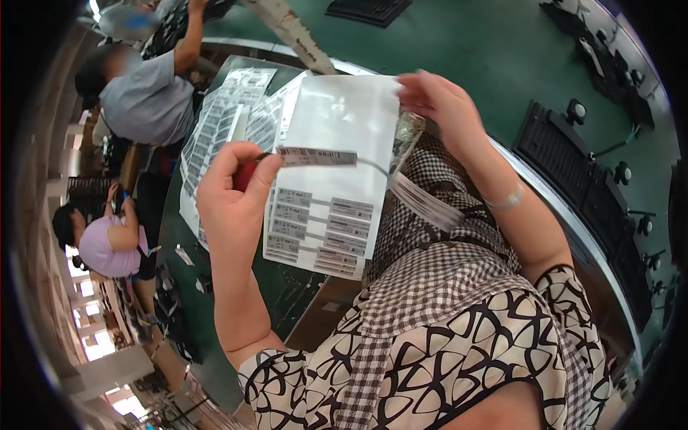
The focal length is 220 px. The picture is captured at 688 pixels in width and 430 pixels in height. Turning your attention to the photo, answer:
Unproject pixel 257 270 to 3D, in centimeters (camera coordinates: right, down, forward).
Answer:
(-18.7, 11.0, 40.0)

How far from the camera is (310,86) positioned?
14.01 inches

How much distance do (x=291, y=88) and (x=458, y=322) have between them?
456 mm

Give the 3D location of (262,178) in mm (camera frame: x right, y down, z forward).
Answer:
(-74, -31, 171)

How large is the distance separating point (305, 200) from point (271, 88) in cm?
26.4

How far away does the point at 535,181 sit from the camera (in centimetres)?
27.8

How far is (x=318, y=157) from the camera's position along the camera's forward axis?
0.180 meters

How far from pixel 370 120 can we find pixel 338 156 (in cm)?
18.6

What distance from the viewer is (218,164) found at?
0.486 ft

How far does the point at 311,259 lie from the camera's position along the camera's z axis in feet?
1.189

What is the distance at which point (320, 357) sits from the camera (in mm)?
199

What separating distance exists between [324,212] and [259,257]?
169 millimetres

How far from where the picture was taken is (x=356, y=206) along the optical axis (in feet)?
1.096

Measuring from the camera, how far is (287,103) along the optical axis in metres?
0.374

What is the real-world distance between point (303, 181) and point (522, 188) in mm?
327

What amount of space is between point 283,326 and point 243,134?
405 mm

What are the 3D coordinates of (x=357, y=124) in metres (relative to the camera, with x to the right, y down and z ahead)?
(0.010, -0.145, 0.331)

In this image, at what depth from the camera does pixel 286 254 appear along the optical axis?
37.8 cm
